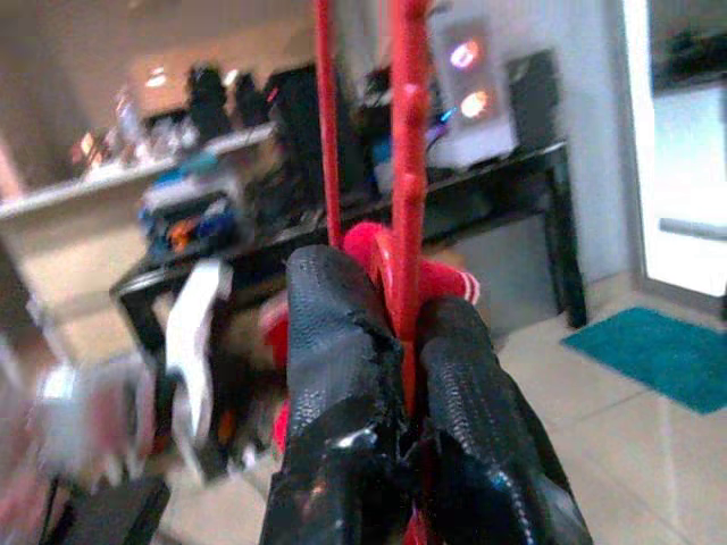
Say the depth of the spot at pixel 419,368. I need it in centimeters.
Answer: 7 centimeters.
What is the depth value of the spot at pixel 386,287 in centimeters?
Answer: 7 centimeters.
Would you say the spot at pixel 326,301 lies more than 5 centimeters from where the camera is?
Answer: Yes.
What's the range from the camera to the spot at pixel 410,345 in centimeters?
Answer: 7 centimeters.
Compute the depth of the spot at pixel 437,324 in camera coordinates. I need it in centimeters.
Answer: 7 centimeters.
I'm wondering how far the spot at pixel 326,301 is from the spot at pixel 419,368. I need it in centimeters.
Answer: 2 centimeters.
How far does the camera sit from the spot at pixel 433,360 in centimeters?
Answer: 6 centimeters.
i need the depth for the spot at pixel 354,360
I need it in centimeters.
Answer: 6 centimeters.
